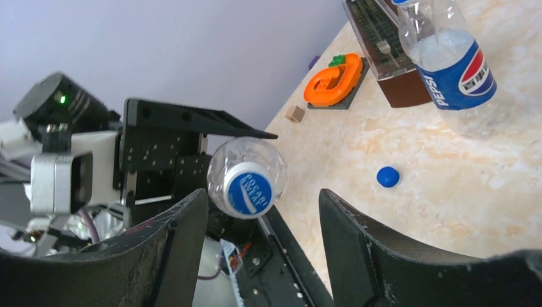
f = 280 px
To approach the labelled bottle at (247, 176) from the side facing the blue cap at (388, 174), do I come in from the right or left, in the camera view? right
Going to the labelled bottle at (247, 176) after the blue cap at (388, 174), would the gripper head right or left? left
